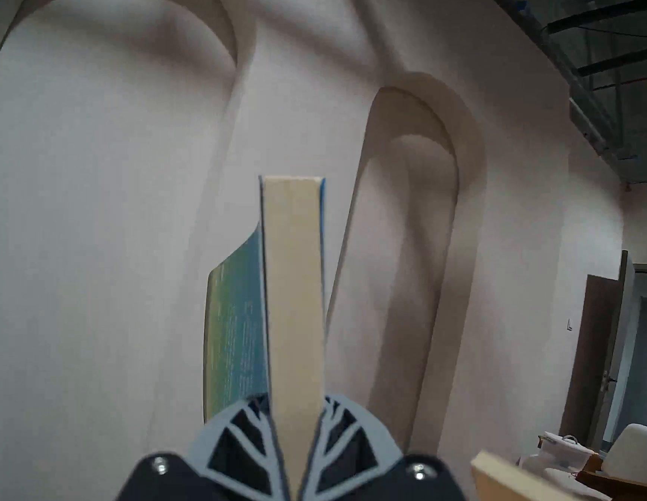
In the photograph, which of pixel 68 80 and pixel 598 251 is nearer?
pixel 68 80

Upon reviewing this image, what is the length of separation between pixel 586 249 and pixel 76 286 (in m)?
3.576

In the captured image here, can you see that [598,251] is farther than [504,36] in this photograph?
Yes

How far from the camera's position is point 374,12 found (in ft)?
4.960

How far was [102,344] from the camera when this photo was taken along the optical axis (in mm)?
1083

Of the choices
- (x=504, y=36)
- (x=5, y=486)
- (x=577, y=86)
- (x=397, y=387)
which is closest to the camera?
(x=5, y=486)

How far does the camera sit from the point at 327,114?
1.362 metres

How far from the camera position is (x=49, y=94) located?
102.8 centimetres

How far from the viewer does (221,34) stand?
1340 mm

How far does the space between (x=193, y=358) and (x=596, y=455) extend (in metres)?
2.507

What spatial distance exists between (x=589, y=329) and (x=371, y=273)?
254.6 centimetres

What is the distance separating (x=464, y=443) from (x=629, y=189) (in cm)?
343.7

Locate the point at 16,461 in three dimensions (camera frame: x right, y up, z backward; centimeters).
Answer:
(-98.5, -66.2, -90.8)

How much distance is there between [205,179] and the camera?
1.284m

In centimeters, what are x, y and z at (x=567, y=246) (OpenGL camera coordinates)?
(192.5, 5.8, -278.1)

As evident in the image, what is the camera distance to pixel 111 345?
1.096 meters

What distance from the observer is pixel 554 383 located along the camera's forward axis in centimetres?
268.3

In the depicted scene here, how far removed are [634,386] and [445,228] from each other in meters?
4.482

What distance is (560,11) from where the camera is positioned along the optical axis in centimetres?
311.9

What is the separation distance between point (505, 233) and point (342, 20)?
1292 millimetres

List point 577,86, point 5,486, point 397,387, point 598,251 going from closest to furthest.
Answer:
point 5,486, point 397,387, point 577,86, point 598,251

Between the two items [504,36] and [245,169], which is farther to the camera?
[504,36]

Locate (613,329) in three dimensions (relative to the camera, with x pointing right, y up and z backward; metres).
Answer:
(2.412, -0.613, -2.753)
